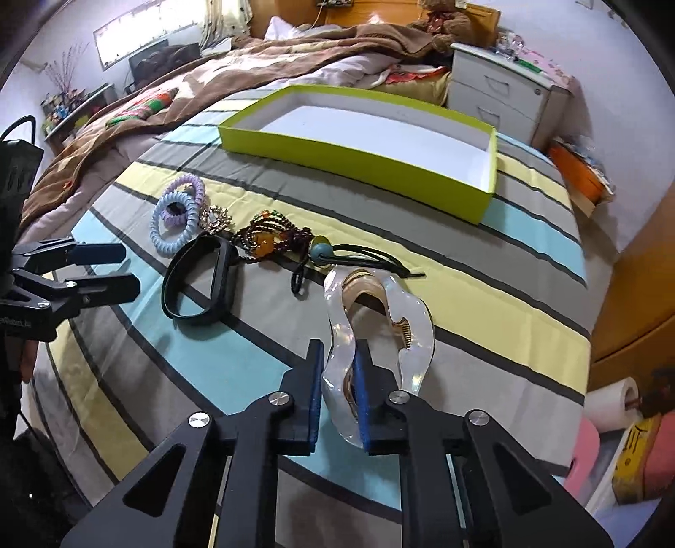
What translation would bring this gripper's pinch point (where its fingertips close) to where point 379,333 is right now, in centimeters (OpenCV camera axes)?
(2.3, -0.8, 1.4)

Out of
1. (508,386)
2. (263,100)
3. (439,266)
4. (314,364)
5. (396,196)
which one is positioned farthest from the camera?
(263,100)

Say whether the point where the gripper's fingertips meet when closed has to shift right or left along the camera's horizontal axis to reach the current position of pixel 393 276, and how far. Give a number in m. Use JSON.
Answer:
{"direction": "right", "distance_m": 0.030}

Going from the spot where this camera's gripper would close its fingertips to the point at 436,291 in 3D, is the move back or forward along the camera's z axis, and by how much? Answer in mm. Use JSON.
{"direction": "forward", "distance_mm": 26}

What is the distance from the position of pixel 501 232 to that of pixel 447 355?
0.119 meters

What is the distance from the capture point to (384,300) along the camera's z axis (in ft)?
0.445

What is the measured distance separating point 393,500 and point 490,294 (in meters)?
0.138

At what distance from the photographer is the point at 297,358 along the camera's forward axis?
0.139 metres

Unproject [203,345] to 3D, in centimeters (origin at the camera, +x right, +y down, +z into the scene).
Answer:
(-8.2, 3.9, 14.3)

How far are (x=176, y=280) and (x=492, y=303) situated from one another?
0.709ft

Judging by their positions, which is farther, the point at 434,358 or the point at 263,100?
the point at 263,100

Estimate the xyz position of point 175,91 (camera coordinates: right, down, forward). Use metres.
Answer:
(-0.577, -0.692, 0.608)

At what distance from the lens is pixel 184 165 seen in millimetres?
249

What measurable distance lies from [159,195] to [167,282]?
0.141 metres

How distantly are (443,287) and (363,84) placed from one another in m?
0.817

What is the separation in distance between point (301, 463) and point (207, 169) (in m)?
0.279

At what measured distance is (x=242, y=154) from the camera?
247 mm

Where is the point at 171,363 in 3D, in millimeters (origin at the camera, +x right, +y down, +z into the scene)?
(-105, 52, 136)

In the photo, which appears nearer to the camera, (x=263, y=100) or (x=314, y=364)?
(x=314, y=364)

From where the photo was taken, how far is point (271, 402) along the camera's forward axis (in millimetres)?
75

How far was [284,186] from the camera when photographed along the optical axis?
0.211m

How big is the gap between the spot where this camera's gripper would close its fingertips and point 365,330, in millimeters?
25

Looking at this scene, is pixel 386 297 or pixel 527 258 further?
pixel 527 258

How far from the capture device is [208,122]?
0.316 m

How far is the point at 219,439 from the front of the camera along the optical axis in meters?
0.063

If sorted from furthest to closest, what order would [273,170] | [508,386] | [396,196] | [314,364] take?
[273,170], [396,196], [508,386], [314,364]

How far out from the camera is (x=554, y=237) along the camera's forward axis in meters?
0.174
